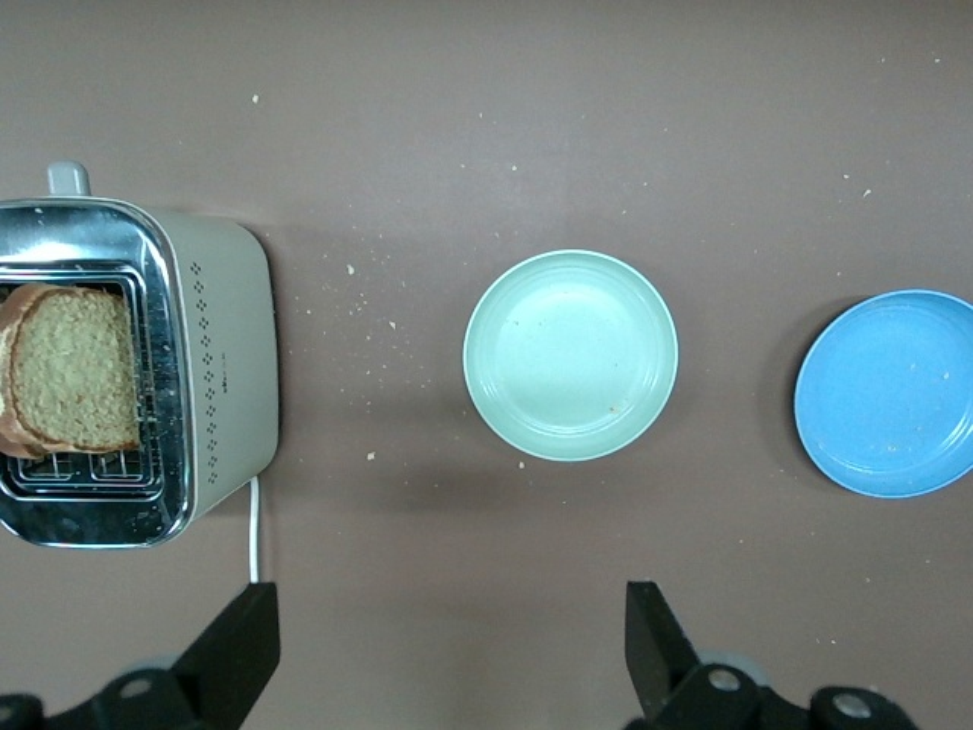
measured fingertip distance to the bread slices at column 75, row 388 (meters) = 0.334
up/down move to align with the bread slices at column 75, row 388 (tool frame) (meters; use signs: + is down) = -0.033
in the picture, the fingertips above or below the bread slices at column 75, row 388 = below
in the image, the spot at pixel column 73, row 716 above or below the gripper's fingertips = below
